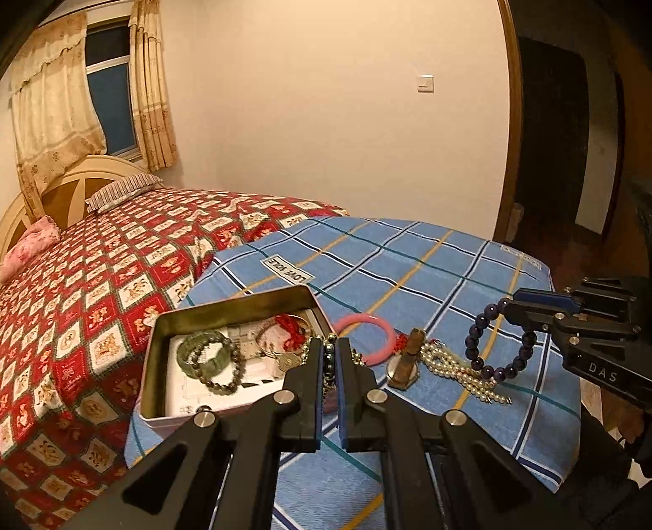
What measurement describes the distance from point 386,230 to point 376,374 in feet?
1.056

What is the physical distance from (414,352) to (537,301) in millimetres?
138

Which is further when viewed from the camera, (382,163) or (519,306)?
(382,163)

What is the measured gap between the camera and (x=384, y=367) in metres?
0.252

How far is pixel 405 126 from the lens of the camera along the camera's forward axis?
1186 millimetres

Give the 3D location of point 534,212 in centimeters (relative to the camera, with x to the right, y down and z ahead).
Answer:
(165.9, -44.6, 152.0)

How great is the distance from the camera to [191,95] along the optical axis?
1.804 metres

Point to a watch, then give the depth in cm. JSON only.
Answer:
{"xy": [405, 364], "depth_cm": 23.8}

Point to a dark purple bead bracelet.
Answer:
[501,343]

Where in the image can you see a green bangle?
[186, 355]

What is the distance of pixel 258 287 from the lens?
379 millimetres

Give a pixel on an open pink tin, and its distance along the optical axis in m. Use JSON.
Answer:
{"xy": [156, 339], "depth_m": 0.245}

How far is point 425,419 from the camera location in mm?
66

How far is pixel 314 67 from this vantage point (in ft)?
4.152

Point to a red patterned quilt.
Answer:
(73, 284)

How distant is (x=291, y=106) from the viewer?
151.2 cm

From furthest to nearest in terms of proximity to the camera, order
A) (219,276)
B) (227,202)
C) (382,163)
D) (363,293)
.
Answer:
(382,163), (227,202), (219,276), (363,293)

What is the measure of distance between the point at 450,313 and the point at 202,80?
2748mm

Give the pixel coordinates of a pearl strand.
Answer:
[462, 374]

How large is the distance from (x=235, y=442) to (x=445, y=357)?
0.815ft

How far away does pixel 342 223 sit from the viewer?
537 mm

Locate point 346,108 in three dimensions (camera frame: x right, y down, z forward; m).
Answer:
(0.121, -0.923, 1.317)

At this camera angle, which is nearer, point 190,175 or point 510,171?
point 510,171
